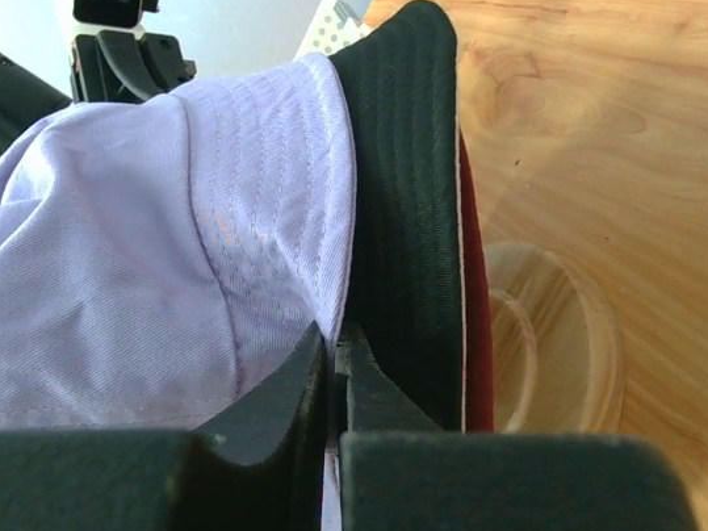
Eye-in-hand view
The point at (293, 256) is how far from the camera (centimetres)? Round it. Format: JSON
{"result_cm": 15}
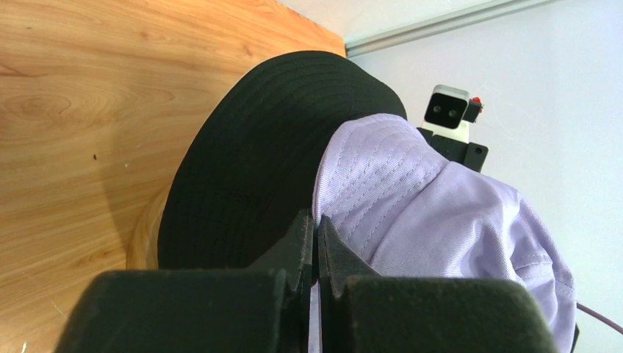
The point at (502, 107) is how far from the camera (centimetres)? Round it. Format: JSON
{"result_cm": 71}
